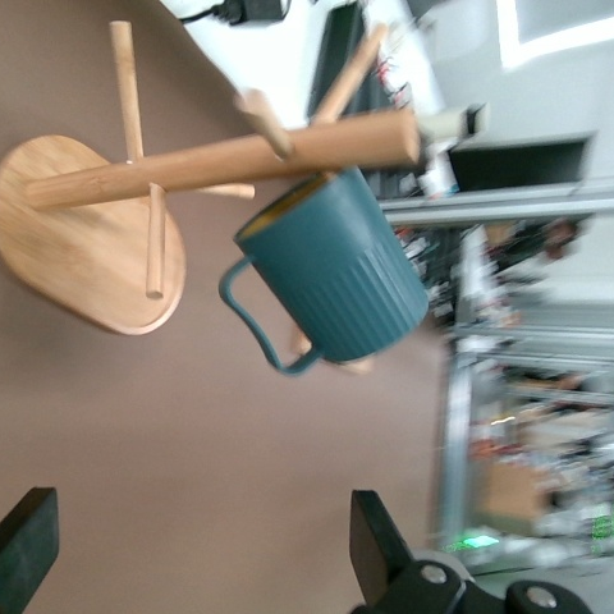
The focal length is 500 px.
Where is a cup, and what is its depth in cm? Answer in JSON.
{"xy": [324, 246], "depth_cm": 25.3}
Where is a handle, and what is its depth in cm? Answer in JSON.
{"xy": [301, 365], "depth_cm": 29.8}
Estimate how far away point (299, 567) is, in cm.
83.4
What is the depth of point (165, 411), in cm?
53.1
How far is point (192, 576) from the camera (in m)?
0.578
